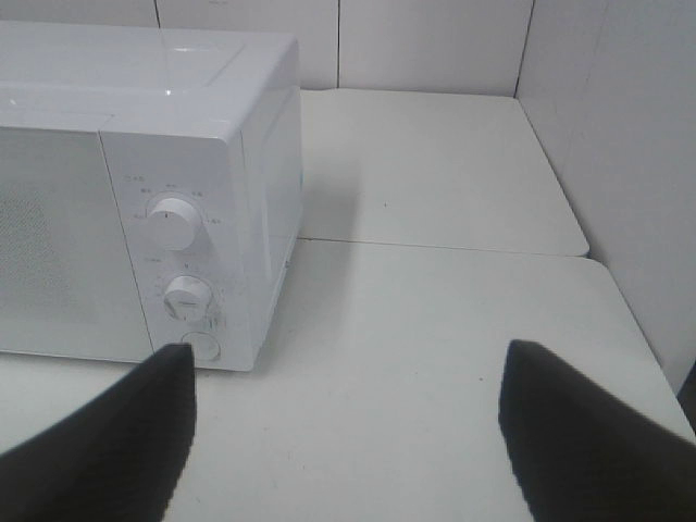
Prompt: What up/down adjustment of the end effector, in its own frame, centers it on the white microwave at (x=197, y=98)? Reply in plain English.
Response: Moving 2.2 cm up aligns it.

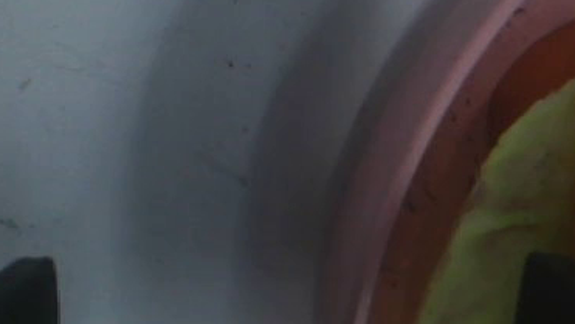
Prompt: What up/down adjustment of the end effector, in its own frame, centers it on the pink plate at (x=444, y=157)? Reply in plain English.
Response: Moving 0.7 cm up aligns it.

